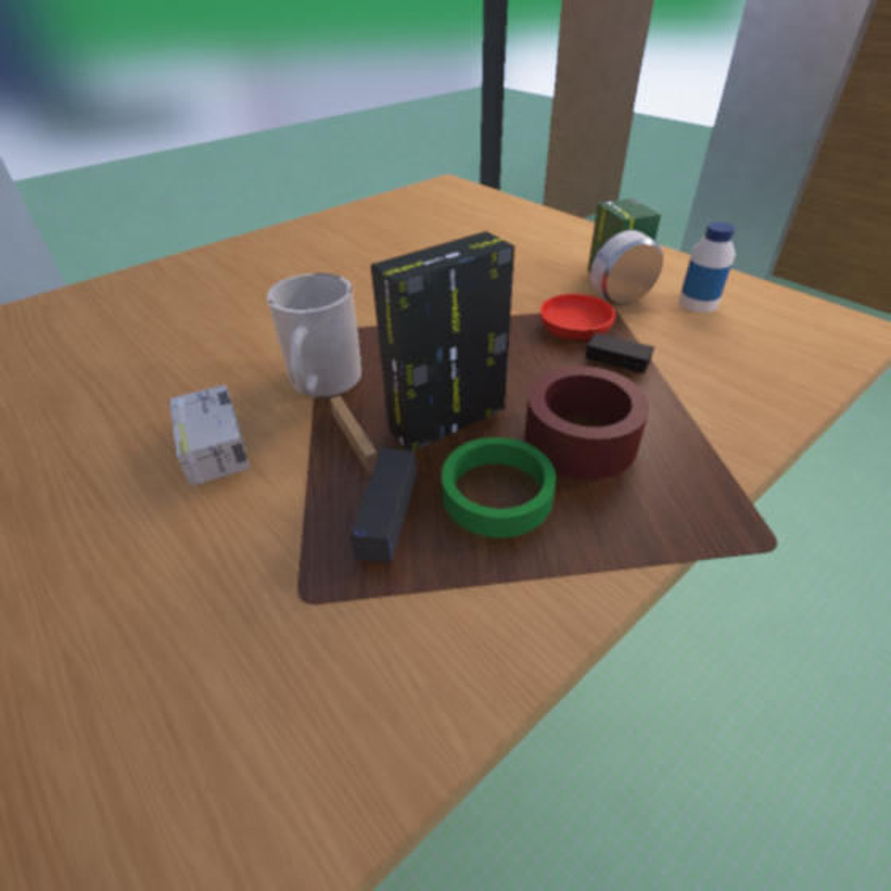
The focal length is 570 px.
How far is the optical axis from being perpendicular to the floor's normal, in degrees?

around 42 deg

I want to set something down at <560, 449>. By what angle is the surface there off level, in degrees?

around 90 deg

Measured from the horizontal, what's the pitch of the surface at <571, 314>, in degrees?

around 2 deg

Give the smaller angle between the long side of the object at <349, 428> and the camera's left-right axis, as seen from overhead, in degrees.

around 62 deg

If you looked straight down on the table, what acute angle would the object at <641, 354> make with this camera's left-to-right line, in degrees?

around 28 deg

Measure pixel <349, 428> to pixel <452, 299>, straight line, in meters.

around 0.154 m

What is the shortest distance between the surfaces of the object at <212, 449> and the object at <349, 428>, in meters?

around 0.089 m

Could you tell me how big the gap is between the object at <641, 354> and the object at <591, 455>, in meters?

around 0.082 m

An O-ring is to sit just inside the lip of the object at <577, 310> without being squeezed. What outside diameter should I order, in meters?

around 0.083 m

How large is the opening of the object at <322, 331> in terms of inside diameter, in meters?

around 0.074 m

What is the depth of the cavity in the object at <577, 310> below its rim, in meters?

around 0.015 m

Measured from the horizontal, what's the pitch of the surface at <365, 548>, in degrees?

around 90 deg

